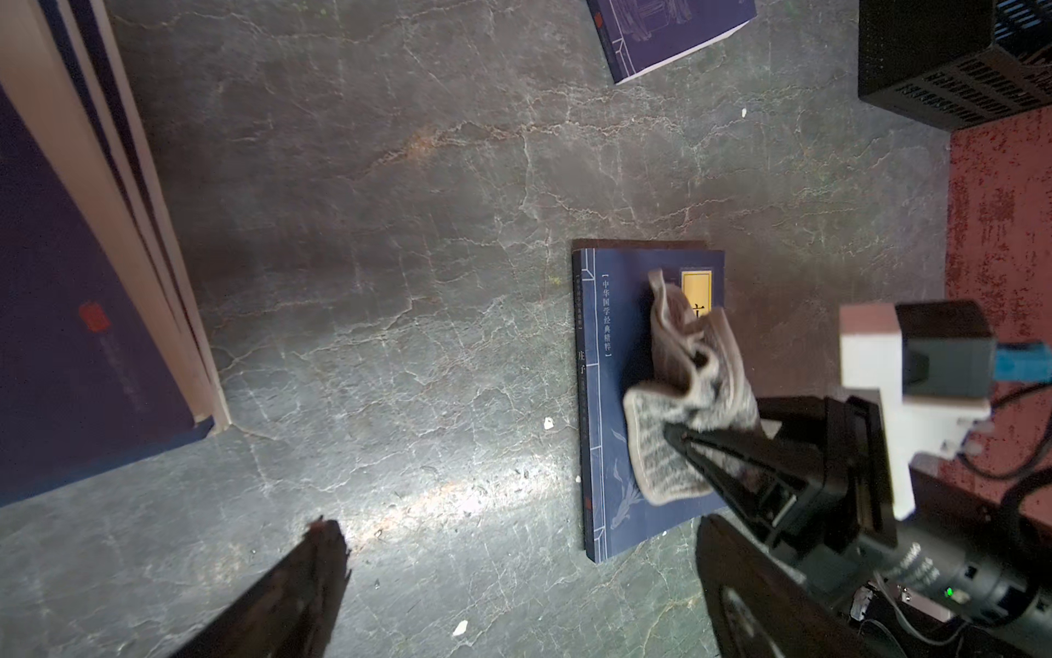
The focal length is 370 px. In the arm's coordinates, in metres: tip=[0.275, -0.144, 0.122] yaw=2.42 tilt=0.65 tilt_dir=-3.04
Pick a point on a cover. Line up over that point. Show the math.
Cover: pixel (610, 398)
Going straight down, the gripper lands at: (424, 426)
Error right in the picture ~ 0.116 m
Error up in the picture ~ 0.006 m
Picture right, in the arm's axes = (cos(yaw), sin(yaw)) = (cos(2.42), sin(2.42)) = (-0.751, 0.661)
Picture up, in the arm's axes = (-sin(yaw), cos(yaw)) = (-0.661, -0.751)
Move = error right * picture right + error up * picture up = 0.116 * (-0.751, 0.661) + 0.006 * (-0.661, -0.751) = (-0.091, 0.072) m
New position = tip + move = (0.275, -0.144) + (-0.091, 0.072) = (0.184, -0.072) m
Distance to move = sqrt((-0.091)**2 + 0.072**2) = 0.116 m
Lined up before moving (within 0.02 m)? 0.116 >= 0.02, so no
